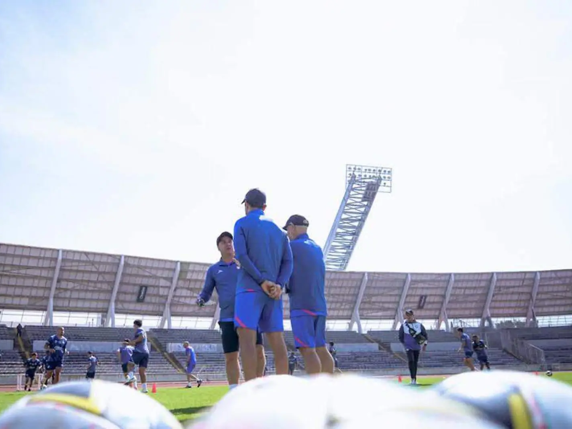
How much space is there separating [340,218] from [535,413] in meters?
53.5

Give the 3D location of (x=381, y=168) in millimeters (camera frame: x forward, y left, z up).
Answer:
(57042, -10387, 4955)

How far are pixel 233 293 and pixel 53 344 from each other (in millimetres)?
12253

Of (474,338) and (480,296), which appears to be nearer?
(474,338)

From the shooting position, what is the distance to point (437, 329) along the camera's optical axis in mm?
47746

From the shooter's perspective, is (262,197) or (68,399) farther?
(262,197)

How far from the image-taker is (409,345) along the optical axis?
13082 mm

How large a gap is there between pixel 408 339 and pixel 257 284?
29.7 feet

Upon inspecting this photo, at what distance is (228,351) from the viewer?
5862mm

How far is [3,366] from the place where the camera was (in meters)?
29.2

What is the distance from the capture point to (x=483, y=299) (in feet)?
157

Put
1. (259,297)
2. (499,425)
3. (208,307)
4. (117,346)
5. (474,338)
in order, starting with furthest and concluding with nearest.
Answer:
(208,307) → (117,346) → (474,338) → (259,297) → (499,425)

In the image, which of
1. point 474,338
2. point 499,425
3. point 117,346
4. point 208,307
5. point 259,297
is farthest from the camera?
point 208,307

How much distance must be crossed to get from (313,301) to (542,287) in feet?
157

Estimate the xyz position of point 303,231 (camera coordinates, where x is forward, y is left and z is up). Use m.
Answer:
(6.50, -0.21, -0.22)

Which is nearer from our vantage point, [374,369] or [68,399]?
[68,399]

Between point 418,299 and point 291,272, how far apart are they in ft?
143

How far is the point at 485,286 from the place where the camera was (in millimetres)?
47452

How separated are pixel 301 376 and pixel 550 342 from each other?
48150 millimetres

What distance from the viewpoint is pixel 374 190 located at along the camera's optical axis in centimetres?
5627

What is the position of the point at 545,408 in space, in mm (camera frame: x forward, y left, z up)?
(1738, -844, -634)

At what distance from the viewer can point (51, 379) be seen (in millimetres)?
22401

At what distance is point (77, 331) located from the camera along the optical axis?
36103 millimetres
